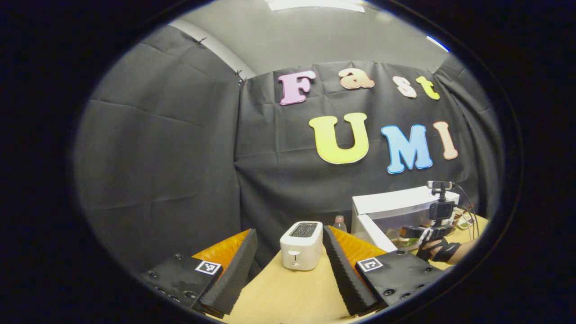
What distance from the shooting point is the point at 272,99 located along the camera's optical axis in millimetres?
980

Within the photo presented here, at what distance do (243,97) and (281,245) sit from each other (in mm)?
1190

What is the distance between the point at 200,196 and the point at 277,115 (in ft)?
2.474

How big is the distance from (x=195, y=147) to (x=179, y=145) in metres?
0.097

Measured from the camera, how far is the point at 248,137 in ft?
3.057

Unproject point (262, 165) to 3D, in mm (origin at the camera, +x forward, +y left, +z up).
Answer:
(871, 163, -11)

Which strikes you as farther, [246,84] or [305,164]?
[246,84]

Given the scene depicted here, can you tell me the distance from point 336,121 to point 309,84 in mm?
421

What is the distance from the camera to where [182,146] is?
55.2cm

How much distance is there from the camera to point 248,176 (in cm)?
87.9

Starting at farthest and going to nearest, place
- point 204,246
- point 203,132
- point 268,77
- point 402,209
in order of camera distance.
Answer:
point 268,77 → point 203,132 → point 204,246 → point 402,209

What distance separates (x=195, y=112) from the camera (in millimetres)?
636

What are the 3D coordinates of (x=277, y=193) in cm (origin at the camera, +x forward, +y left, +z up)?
(83.1, 6.7, -20.1)

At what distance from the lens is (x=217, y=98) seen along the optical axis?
32.06 inches

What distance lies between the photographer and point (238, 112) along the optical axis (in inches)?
39.65

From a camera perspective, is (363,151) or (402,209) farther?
(363,151)

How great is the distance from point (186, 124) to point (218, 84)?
1.675ft

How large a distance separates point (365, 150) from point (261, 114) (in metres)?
0.749

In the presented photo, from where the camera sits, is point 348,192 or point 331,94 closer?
point 348,192

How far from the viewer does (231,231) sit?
718mm

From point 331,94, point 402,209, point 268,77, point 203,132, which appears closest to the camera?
point 402,209

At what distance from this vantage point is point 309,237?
0.441 metres

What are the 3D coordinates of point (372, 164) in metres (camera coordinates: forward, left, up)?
(0.732, -0.483, -0.005)
